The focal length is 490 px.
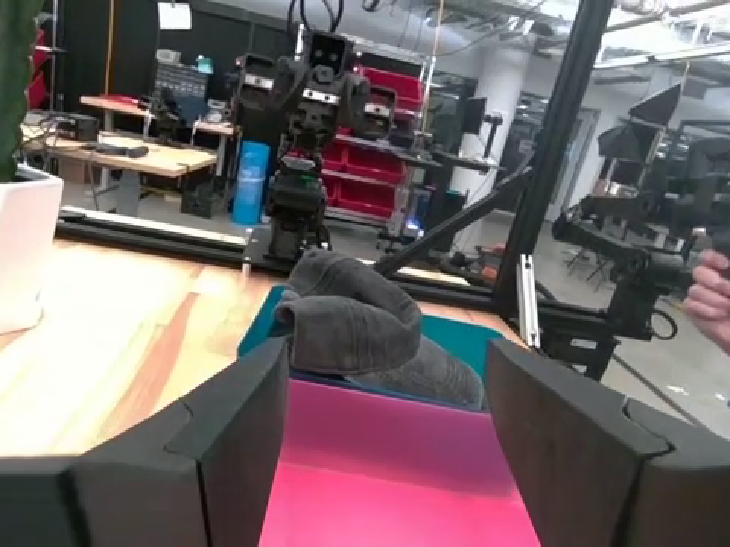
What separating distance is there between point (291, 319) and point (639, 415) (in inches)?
12.46

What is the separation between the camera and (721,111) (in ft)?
14.742

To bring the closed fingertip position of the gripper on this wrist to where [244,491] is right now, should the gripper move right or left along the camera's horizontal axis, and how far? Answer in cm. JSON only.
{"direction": "left", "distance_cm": 2.4}

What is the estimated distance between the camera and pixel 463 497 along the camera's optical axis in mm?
385

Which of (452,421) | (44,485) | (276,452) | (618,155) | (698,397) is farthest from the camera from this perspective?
(618,155)

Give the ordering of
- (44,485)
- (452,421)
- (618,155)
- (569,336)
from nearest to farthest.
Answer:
(44,485), (452,421), (569,336), (618,155)

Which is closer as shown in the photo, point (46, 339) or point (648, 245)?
point (46, 339)

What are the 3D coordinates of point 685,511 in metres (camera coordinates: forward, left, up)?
(0.053, -0.034, -0.025)

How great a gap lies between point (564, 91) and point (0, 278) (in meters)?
0.760

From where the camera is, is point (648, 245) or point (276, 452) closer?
point (276, 452)

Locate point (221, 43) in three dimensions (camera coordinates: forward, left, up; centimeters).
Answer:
(433.1, 128.4, 205.3)

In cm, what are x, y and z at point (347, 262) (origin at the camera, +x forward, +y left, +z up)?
(49.5, 1.8, 1.1)

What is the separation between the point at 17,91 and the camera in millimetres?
422

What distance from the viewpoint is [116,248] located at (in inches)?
29.30

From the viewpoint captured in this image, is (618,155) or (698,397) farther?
(618,155)

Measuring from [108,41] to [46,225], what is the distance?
4467mm

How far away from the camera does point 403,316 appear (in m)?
0.449

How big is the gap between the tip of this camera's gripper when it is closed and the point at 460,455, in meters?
0.302

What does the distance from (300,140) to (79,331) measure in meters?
0.351

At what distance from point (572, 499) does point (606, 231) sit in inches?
42.41

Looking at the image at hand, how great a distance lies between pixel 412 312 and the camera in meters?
0.447

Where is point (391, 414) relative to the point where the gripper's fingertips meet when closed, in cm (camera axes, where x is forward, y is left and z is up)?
(25.6, -1.4, -8.5)

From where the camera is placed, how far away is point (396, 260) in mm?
820

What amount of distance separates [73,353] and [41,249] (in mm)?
109

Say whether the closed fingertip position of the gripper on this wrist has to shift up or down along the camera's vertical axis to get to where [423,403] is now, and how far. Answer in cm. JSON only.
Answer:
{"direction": "down", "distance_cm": 7.6}

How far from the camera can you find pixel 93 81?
4.100 metres

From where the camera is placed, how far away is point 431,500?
0.374 m
